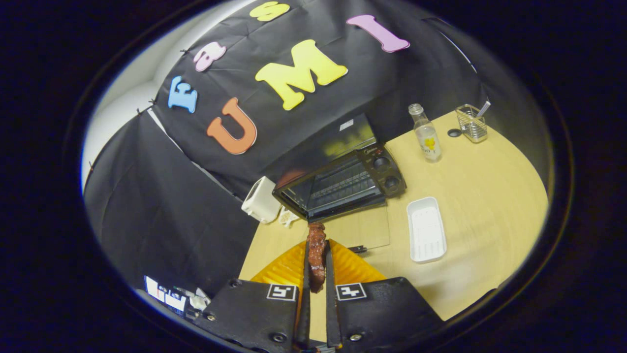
Estimate depth: the electric oven seen at (343, 184).
Answer:
53.2 cm
For this image, is the camera closer to point (380, 197) or not, when compared with the food seen at (317, 255)? Answer yes or no.
Answer:
no
At what distance from the camera does point (210, 125) appear?
Answer:
73.4 cm
Taking point (300, 70) as the closer one, how much farther is point (182, 205)?
Answer:
17.0 cm
Does point (345, 114) or point (393, 197) sit farther from the camera?
Answer:
point (345, 114)
Point (185, 198) is how far from the camera?
Answer:
70.7 cm
I want to know how far the food seen at (317, 255) is from point (393, 197).
Answer:
37.8 cm
